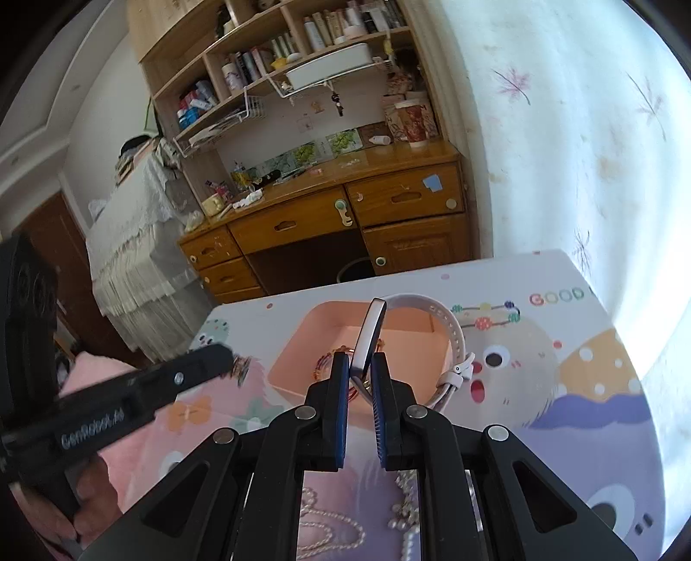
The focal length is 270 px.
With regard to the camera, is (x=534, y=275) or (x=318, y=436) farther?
(x=534, y=275)

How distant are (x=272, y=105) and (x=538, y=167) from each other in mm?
1284

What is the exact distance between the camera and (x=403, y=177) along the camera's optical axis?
699 mm

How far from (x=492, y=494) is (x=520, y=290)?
0.314m

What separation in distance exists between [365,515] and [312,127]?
4.637 ft

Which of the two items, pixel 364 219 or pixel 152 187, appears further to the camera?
pixel 152 187

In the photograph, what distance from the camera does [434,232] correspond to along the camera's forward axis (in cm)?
79.6

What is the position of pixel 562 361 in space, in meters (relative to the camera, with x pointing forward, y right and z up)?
(0.208, 0.211, -0.067)

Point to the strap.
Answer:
(449, 328)

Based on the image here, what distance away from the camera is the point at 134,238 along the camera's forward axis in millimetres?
1085

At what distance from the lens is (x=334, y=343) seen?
33.7 centimetres

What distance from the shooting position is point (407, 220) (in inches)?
31.23

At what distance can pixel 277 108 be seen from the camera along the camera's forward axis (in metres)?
1.061

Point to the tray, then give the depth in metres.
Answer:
[298, 341], 0.308 metres

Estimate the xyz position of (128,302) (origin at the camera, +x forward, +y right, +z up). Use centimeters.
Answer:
(127.8, -150.9, -4.2)

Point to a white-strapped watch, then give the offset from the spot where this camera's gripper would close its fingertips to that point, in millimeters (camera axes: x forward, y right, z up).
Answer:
[372, 332], offset (-7, 6, 20)

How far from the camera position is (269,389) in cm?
31.2

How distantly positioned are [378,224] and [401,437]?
2.627ft

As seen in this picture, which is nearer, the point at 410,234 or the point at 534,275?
the point at 534,275

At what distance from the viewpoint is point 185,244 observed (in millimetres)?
1030
